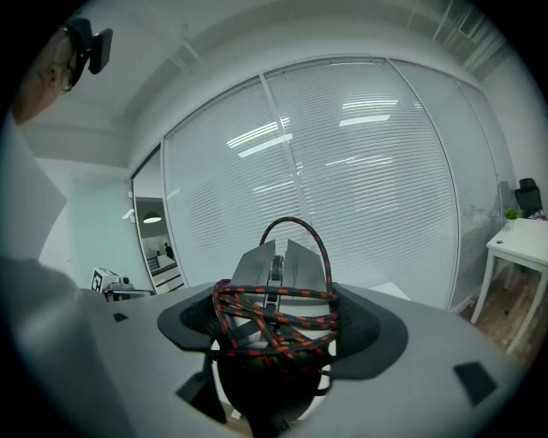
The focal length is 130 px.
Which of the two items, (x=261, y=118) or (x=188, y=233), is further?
(x=188, y=233)

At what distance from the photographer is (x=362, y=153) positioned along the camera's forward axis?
0.609 m

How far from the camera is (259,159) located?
76.8 centimetres

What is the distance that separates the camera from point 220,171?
0.842m

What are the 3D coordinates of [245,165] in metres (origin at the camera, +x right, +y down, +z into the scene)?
(-0.190, -0.344, 0.794)

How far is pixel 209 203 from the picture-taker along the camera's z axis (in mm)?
874

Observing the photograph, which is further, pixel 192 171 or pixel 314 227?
pixel 192 171

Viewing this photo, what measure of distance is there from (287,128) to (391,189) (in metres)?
0.722

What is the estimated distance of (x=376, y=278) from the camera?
24.69 inches

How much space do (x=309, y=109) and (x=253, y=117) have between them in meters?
0.387

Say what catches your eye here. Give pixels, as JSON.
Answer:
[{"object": "mouse", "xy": [274, 274]}]

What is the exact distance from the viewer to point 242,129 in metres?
0.788

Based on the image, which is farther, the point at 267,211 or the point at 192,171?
the point at 192,171

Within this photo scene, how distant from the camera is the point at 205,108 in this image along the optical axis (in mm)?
869

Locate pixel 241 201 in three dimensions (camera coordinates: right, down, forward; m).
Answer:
(-0.209, -0.108, 0.810)

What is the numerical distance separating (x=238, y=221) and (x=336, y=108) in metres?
0.972

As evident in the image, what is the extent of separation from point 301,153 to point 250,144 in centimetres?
34.7

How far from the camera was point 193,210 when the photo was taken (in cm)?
92.0
